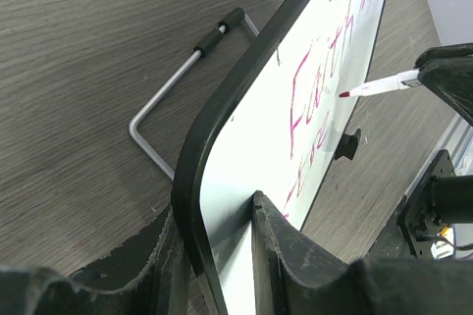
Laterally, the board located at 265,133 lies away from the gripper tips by 1.6 cm to the right.
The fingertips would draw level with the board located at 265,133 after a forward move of 1.1 cm.
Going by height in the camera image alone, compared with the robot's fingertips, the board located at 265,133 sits higher.
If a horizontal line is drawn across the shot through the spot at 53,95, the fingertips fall below it.
